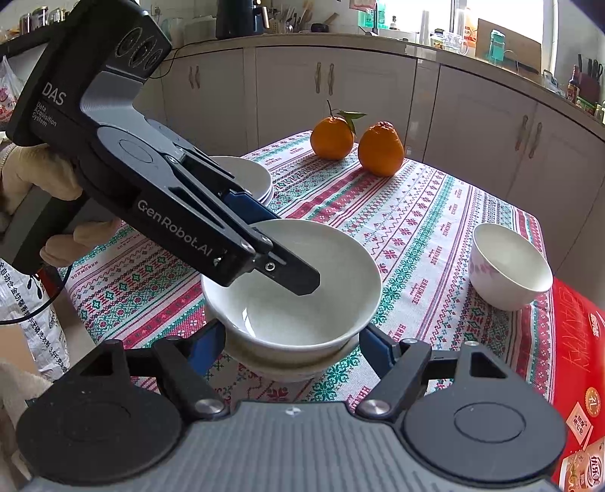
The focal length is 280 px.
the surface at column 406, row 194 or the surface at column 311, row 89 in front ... the surface at column 406, row 194
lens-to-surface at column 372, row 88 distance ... 93 centimeters
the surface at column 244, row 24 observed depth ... 104 centimeters
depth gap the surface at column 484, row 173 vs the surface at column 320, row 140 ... 38 centimeters
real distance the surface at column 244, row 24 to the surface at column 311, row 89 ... 55 centimeters
